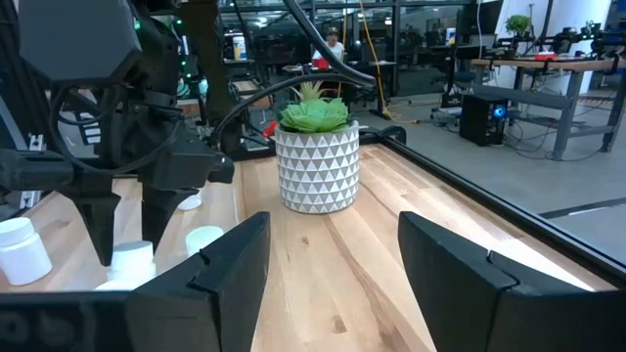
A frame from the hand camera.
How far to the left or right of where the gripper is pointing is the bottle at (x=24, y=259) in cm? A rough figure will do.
Left: 34 centimeters
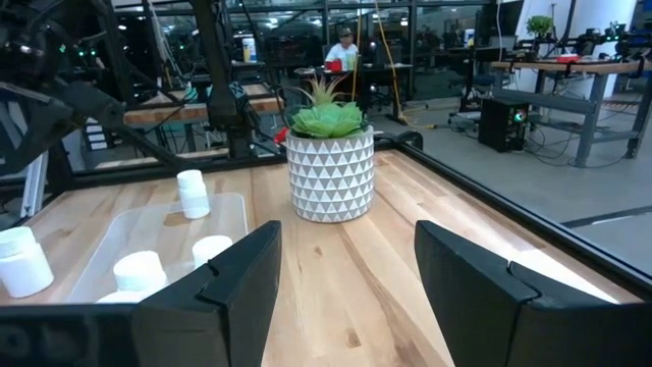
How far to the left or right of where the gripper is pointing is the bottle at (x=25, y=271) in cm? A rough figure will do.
Left: 34 centimeters
